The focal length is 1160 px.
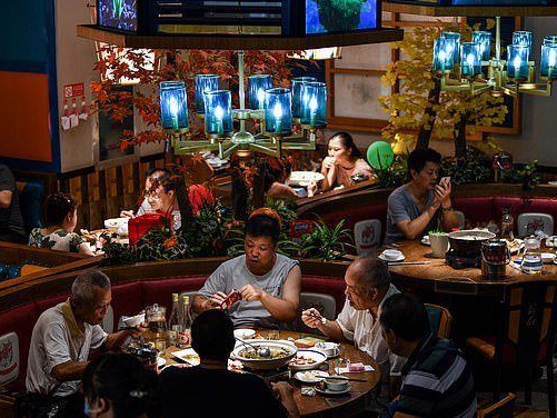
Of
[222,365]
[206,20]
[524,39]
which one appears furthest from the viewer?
[524,39]

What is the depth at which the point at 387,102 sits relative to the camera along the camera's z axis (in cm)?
1117

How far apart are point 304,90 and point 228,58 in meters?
1.91

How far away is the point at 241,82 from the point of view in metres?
5.81

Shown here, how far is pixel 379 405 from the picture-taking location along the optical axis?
5598 mm

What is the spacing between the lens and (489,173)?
9.23m

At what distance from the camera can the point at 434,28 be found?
10.3 m

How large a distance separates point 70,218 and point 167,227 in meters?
0.75

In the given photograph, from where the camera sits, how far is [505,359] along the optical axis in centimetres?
652

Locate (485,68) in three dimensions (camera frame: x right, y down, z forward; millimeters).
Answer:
(1759, -1197, 9818)

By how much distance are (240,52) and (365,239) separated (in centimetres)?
323

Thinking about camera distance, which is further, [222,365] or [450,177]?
[450,177]

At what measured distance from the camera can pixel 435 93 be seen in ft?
32.8

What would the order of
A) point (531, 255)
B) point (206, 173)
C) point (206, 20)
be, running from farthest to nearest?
1. point (206, 173)
2. point (531, 255)
3. point (206, 20)

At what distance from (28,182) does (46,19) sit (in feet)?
4.66

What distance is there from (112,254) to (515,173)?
12.4ft

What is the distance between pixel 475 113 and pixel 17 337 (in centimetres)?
525

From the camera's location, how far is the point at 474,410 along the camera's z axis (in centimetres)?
431

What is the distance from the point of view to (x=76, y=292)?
17.1 ft

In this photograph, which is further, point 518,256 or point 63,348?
point 518,256

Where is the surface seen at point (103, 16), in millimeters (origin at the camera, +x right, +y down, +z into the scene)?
(-831, -919, 5537)

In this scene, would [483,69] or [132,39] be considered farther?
[483,69]

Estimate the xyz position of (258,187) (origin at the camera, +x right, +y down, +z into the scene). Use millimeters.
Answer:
(-129, -140, 7478)
